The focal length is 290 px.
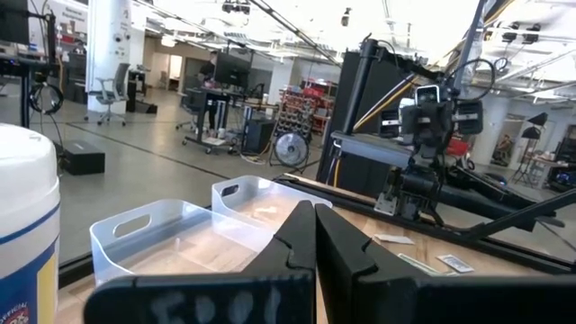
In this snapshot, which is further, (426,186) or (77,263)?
(426,186)

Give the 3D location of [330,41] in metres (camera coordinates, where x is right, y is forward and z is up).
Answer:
(0.646, 4.664, 1.968)

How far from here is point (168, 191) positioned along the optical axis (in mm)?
2401

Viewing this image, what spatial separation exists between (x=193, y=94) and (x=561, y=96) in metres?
5.125

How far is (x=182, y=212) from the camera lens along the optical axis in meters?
0.434

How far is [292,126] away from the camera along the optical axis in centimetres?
361.8

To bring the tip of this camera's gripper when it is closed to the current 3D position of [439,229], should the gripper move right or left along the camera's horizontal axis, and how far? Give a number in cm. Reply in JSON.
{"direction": "right", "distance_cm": 31.4}

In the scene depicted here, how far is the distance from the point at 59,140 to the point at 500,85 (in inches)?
219.34

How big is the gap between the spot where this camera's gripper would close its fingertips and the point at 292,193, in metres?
0.496

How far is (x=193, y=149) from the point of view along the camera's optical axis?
11.321 feet

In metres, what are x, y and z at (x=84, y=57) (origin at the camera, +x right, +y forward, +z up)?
(-2.776, 3.877, 1.444)

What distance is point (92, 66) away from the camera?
3.739m

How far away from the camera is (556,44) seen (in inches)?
155.06

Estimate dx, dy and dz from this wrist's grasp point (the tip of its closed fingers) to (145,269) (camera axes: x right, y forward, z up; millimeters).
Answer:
(-183, 235, -106)

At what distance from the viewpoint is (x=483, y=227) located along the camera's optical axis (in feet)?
2.055

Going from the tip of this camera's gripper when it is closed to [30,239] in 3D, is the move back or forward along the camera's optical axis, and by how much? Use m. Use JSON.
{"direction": "forward", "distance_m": 0.022}

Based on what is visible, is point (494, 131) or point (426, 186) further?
point (494, 131)

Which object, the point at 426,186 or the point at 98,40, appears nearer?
the point at 426,186

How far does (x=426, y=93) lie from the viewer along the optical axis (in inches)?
23.66

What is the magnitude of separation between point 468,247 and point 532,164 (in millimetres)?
4524

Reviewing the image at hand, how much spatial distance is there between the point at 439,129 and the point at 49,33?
3023 mm

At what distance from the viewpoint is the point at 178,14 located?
15.083 ft

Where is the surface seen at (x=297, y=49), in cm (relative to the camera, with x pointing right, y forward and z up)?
(11.2, 472.0, 185.8)

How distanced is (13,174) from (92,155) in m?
2.873

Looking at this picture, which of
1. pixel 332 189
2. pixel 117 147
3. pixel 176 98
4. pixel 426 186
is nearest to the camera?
pixel 426 186

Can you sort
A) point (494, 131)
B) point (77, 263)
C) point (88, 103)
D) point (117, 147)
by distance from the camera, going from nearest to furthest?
1. point (77, 263)
2. point (117, 147)
3. point (88, 103)
4. point (494, 131)

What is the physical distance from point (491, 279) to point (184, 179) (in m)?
2.802
